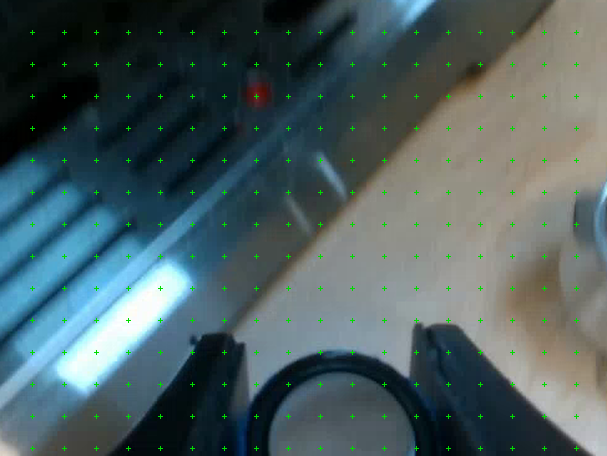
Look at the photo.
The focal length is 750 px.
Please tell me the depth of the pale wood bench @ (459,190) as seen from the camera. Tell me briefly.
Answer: Estimated at 11.6 in.
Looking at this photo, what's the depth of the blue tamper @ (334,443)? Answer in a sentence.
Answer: The depth is 3.7 in.
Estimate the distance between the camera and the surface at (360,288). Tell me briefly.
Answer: Depth: 10.8 in.
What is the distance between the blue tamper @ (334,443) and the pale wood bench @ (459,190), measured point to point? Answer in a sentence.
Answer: I get 8.3 in.
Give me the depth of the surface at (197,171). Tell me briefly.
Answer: Around 9.4 in.
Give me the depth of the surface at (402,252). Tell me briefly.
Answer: 11.1 in, roughly.
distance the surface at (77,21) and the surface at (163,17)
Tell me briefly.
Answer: 1.3 in
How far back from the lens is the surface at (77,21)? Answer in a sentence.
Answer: It's 11.1 in away.
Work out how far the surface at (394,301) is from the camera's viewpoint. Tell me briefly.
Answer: 10.7 in, roughly.
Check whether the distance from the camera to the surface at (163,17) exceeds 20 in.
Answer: no
